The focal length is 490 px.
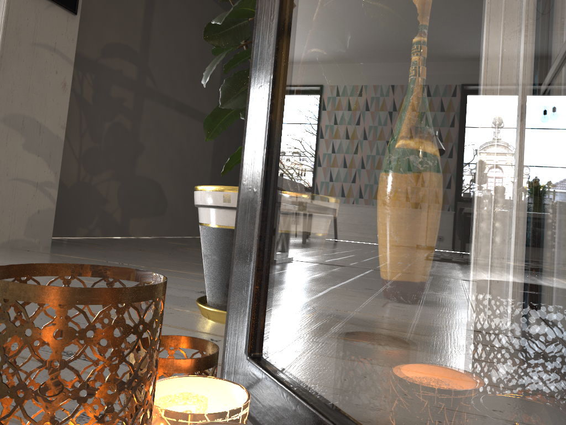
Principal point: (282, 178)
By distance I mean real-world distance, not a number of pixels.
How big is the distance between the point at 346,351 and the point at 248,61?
5341mm

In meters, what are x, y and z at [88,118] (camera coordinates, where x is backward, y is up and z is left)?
(-3.23, 0.40, 1.29)

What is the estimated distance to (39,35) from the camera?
2303mm

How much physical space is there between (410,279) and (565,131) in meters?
0.14

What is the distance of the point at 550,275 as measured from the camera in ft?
0.82

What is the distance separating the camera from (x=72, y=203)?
10.3 ft

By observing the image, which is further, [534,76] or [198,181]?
[198,181]

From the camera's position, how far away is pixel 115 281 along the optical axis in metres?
0.37

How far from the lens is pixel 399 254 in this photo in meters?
0.35

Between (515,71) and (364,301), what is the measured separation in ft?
0.66

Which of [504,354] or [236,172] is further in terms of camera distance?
[236,172]

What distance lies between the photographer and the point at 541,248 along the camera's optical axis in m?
0.26

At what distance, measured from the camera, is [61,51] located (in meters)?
2.43

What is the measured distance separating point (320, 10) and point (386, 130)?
0.63ft

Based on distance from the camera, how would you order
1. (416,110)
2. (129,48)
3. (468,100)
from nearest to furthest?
1. (468,100)
2. (416,110)
3. (129,48)

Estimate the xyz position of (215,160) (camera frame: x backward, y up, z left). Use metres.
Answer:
(-4.92, 0.18, 0.68)

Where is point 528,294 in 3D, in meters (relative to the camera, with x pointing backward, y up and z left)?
(-0.26, -0.06, -0.13)

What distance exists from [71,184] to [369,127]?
307 cm

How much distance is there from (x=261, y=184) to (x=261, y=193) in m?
0.01

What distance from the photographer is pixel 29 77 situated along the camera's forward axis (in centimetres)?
227

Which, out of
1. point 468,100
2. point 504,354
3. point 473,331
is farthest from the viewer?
point 468,100

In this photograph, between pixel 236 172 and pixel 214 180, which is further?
pixel 236 172

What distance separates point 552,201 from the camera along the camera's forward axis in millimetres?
252
